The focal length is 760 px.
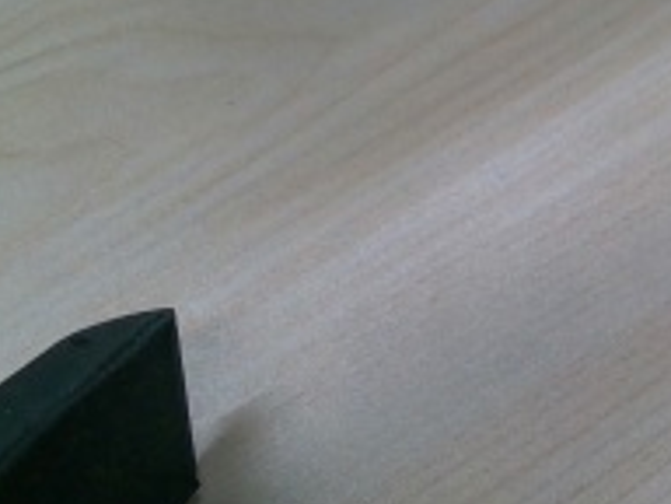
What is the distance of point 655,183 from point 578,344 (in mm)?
36

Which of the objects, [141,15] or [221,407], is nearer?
[221,407]

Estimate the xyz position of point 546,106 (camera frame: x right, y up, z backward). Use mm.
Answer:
(41, 28, -145)

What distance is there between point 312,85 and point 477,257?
2.01 inches

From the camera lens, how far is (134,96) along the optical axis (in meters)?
0.16

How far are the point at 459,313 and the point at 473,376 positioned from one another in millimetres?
11

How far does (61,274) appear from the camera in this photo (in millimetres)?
142

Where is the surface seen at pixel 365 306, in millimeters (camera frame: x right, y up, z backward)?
(5, -9, -129)

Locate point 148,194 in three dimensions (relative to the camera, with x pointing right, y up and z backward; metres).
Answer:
(-0.033, 0.010, -0.148)

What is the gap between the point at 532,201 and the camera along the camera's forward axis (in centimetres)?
13.4

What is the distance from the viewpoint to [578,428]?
0.11 meters

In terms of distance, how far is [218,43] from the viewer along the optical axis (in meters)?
0.17

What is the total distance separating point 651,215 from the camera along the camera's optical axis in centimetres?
12.9

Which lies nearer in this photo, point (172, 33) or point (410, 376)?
point (410, 376)

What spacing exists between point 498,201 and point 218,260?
5.0cm

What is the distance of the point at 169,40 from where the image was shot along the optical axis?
168 millimetres

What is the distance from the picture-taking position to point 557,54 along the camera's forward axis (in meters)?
0.15

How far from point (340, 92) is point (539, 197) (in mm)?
46

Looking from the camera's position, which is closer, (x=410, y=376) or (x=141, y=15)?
(x=410, y=376)

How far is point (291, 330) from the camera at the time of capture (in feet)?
0.42
